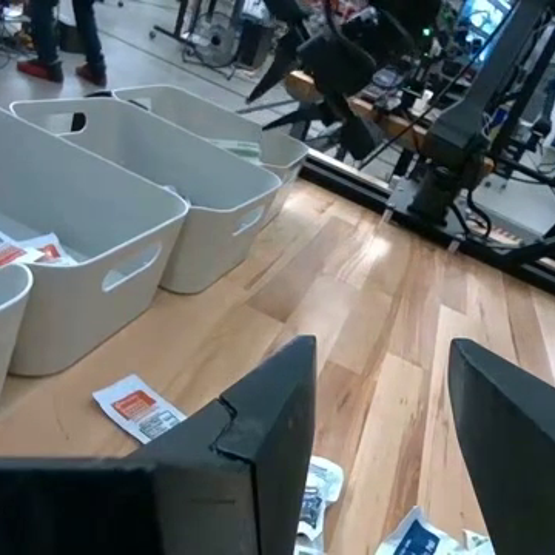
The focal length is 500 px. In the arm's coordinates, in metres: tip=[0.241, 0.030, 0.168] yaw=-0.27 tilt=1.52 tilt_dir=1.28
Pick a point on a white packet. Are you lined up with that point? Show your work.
White packet: at (136, 407)
Going straight down, the gripper lands: below the image
Error right in the image ≈ -0.075 m
Error up in the image ≈ 0.139 m
Image right, in the arm's axes = (cos(yaw), sin(yaw)) = (cos(-0.27), sin(-0.27)) = (0.964, -0.267)
Image up, in the arm's axes = (-sin(yaw), cos(yaw)) = (0.267, 0.964)
Move = error right * image right + error up * image up = -0.075 * (0.964, -0.267) + 0.139 * (0.267, 0.964) = (-0.035, 0.154) m
Target = tip + move = (0.241, 0.030) + (-0.035, 0.154) = (0.206, 0.184) m
Distance to move = sqrt((-0.035)^2 + 0.154^2) = 0.158 m
Lined up (within 0.02 m)? 0.158 >= 0.02, so no
